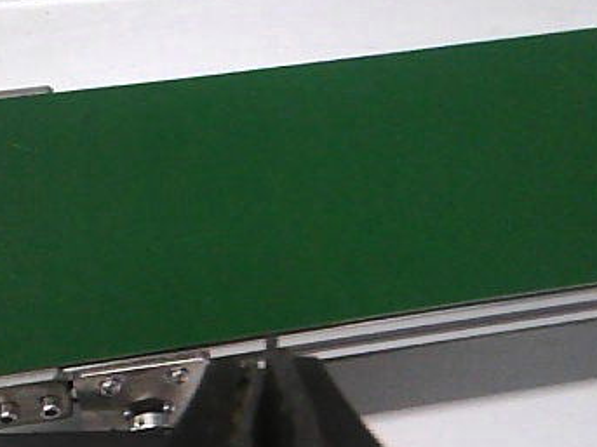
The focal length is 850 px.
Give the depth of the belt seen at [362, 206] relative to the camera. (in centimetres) About 35 cm
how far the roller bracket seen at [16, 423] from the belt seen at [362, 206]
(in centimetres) About 16 cm
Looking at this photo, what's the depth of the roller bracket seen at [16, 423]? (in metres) About 0.30 m
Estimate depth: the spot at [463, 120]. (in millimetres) About 389 mm
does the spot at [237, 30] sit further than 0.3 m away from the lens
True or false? True
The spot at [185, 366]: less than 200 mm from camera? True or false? False
